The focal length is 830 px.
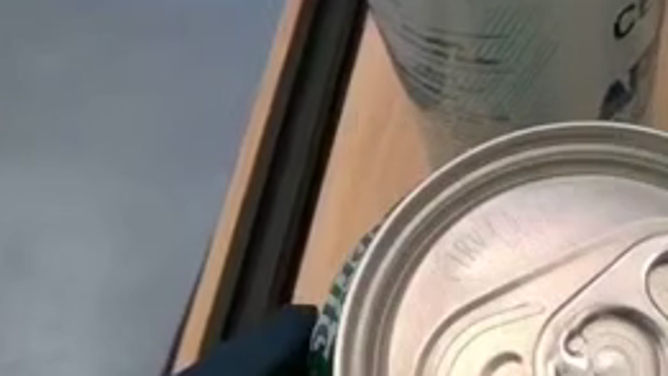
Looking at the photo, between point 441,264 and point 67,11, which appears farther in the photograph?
point 67,11

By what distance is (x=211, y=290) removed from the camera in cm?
28.9

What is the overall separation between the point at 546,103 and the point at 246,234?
6.31 inches

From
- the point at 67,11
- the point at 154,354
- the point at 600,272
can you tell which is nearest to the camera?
the point at 600,272

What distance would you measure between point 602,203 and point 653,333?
0.052 ft

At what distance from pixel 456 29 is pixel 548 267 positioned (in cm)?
5.6

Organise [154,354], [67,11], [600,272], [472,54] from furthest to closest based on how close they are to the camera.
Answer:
[67,11] > [154,354] > [472,54] > [600,272]

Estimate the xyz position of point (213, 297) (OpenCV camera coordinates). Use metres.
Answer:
(-0.038, 0.037, 0.283)

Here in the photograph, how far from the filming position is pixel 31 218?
1.35m

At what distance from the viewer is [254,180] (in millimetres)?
298

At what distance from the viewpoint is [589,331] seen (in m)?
0.08

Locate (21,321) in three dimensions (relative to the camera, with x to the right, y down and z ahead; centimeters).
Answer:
(-44.4, 19.4, 127.2)

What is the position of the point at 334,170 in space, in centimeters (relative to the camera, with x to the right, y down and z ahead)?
(0.1, -0.5, 25.9)

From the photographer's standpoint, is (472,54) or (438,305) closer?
(438,305)

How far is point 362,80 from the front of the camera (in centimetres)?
27.4

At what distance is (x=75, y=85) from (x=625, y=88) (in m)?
1.39

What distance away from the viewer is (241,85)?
4.483 ft

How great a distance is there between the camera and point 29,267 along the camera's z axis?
131.1 centimetres

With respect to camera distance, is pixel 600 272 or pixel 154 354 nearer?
pixel 600 272

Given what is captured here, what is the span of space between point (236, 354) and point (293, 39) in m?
0.24

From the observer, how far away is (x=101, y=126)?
1400 millimetres

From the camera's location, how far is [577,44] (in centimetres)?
13.3
